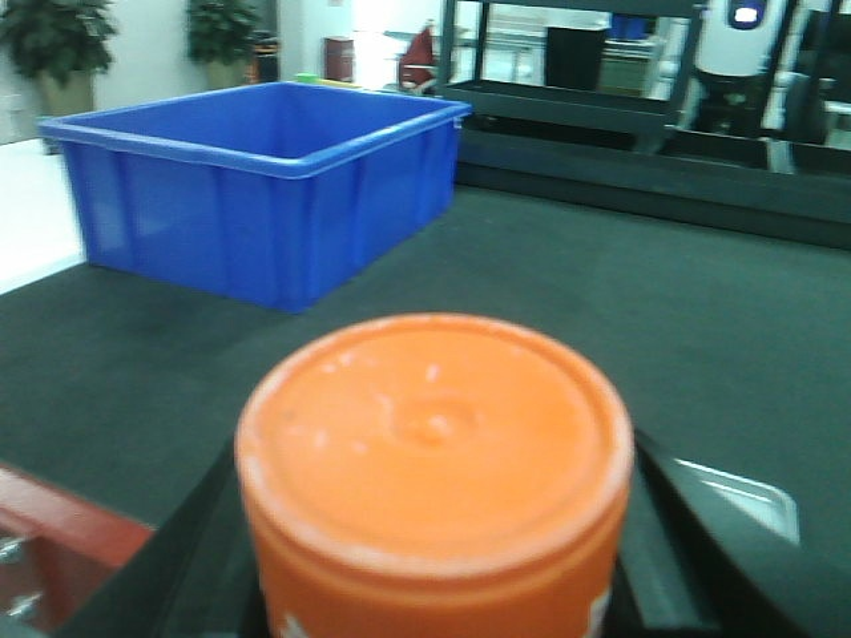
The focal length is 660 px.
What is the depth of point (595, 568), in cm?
7.2
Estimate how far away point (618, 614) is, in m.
0.079
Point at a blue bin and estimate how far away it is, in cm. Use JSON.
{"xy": [258, 193], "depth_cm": 67.7}
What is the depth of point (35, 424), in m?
0.536
